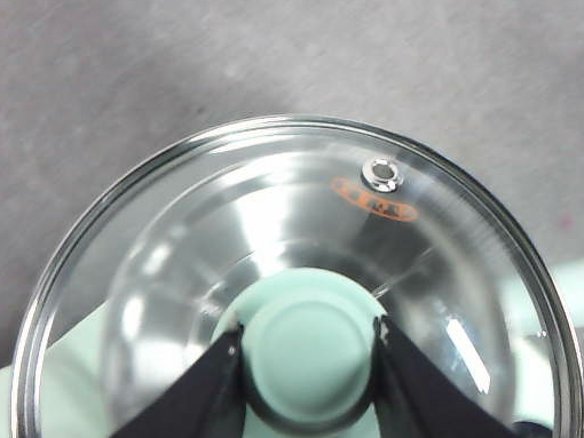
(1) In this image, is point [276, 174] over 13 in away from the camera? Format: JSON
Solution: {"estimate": false}
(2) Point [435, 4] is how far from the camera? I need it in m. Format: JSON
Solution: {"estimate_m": 0.42}
